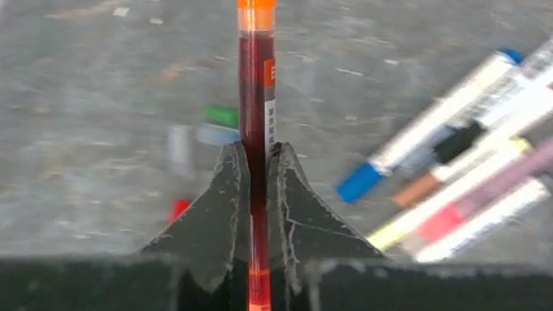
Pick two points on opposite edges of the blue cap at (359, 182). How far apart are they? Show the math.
True span ~ 3.0 cm
Edge pixels: (342, 198), (375, 168)
Apparent span = sqrt((375 - 342)**2 + (198 - 168)**2) = 45 px
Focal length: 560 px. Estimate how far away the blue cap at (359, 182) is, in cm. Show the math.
Distance = focal length * true span / apparent span = 560 * 3.0 / 45 = 37.3 cm
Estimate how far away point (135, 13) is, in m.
0.524
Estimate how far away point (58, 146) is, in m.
0.522
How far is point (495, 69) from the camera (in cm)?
34.6
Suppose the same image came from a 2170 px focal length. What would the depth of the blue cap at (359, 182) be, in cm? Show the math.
Distance = focal length * true span / apparent span = 2170 * 3.0 / 45 = 144.7 cm
